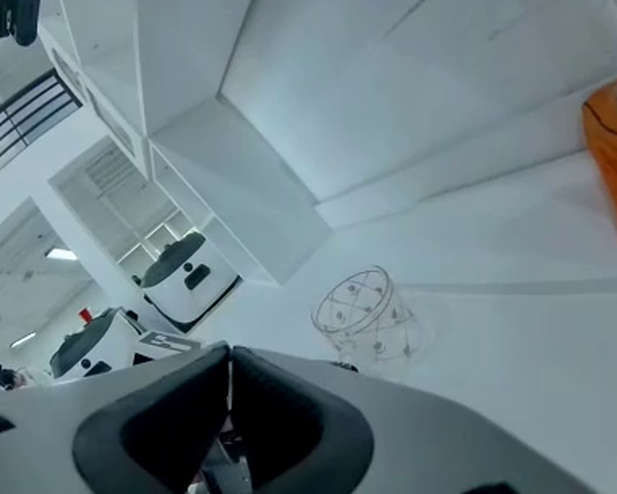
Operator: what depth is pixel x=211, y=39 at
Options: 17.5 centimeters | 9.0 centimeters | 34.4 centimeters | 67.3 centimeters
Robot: 34.4 centimeters
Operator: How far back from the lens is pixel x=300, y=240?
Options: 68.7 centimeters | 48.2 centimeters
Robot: 68.7 centimeters
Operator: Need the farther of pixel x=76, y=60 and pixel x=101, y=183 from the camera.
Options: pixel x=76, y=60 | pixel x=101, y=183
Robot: pixel x=101, y=183
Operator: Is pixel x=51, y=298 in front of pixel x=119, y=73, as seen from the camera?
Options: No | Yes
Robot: No
